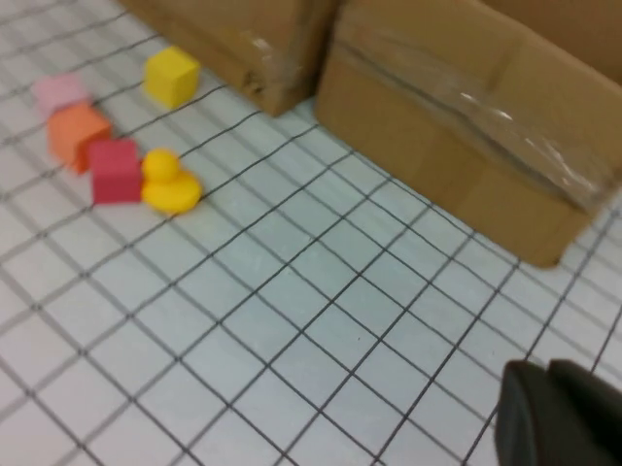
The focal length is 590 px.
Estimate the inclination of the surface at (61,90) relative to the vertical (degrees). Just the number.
85

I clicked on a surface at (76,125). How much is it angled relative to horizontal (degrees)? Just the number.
5

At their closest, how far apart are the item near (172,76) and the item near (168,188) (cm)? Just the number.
9.7

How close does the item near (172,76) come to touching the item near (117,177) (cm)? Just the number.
9.0

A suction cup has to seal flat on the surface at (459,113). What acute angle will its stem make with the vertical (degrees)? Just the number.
80

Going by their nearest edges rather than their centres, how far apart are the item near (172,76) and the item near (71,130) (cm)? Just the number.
7.9

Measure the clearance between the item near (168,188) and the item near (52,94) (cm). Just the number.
7.5

